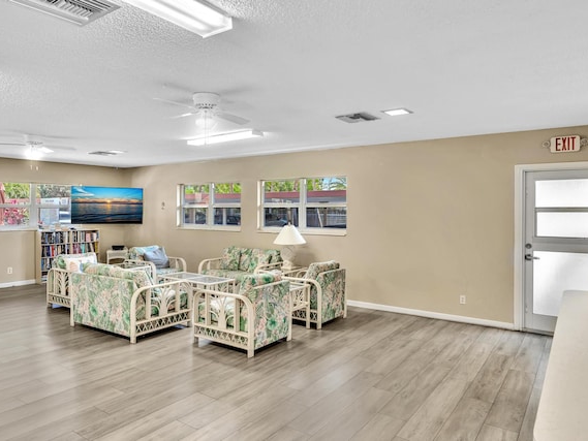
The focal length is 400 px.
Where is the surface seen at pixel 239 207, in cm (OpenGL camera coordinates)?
(-107, 26, -793)

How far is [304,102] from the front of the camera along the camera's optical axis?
3.79 metres

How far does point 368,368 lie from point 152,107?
330 cm

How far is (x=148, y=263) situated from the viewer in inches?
294

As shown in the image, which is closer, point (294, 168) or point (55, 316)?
point (55, 316)

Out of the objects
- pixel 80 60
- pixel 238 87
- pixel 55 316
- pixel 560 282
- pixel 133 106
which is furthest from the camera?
pixel 55 316

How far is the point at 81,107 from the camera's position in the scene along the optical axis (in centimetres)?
403

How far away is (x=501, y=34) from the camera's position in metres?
2.28

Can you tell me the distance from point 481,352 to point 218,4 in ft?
13.5

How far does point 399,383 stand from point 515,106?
2.80m

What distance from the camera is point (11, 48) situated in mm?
2525

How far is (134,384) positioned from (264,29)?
3.02m

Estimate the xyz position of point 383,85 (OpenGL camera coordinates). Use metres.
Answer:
(0.72, 1.09, -3.23)

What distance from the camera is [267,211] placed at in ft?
24.8

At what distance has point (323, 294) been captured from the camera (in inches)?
206

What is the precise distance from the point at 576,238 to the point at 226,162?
5.86 m

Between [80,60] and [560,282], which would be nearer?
[80,60]

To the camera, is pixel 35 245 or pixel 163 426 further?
pixel 35 245

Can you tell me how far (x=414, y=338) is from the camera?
4.76 metres

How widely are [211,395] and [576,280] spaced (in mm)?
4295

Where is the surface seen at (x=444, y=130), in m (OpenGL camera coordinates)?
(1.88, 1.12, -4.99)

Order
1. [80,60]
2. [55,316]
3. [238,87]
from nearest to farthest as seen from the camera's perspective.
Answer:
[80,60] → [238,87] → [55,316]

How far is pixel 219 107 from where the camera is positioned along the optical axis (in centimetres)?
396
